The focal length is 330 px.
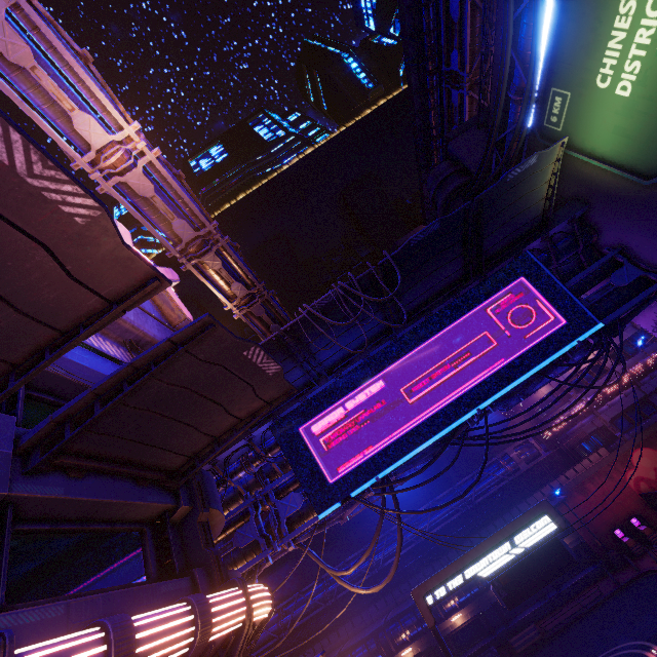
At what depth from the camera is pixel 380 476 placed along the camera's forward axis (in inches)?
529

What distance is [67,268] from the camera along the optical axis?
434cm

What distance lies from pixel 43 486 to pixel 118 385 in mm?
2231

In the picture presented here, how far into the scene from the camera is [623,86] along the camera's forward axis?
1088cm

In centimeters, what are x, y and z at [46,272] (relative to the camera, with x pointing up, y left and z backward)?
(73, 366, -426)

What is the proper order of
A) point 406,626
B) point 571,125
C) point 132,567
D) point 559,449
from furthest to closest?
point 559,449 > point 406,626 > point 571,125 > point 132,567

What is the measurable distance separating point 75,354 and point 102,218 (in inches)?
250

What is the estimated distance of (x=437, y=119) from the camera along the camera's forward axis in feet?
136

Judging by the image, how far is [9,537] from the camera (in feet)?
17.1

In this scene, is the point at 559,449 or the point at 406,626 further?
the point at 559,449

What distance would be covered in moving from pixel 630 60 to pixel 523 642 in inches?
1303

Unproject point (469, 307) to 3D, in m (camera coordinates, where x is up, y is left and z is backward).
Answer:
(0.93, -6.27, -14.59)

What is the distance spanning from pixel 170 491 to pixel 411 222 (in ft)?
260

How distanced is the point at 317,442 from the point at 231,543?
5.76 metres

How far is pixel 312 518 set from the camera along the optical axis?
13.5 m

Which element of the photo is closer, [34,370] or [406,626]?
[34,370]

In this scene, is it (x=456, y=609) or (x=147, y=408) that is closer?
(x=147, y=408)

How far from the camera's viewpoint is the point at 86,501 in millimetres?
6582

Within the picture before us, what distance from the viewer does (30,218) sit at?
378 cm

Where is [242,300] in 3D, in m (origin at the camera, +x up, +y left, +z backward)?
(1.78, 5.41, -20.72)

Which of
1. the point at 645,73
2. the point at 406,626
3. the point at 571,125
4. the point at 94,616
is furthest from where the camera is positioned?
the point at 406,626

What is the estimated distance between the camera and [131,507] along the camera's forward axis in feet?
24.8

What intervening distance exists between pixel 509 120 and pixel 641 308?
429 inches
